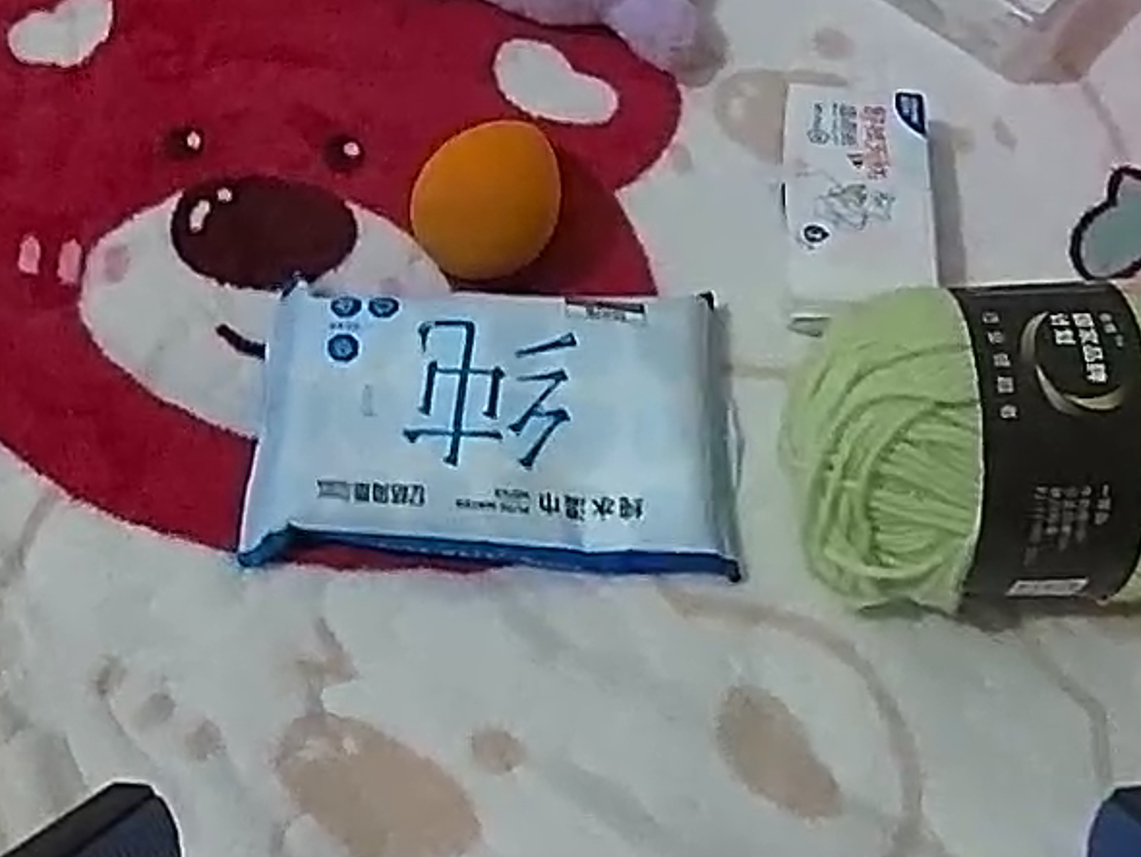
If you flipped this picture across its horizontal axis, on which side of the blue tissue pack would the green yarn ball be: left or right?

right

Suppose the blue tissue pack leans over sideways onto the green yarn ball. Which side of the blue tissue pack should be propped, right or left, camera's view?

right

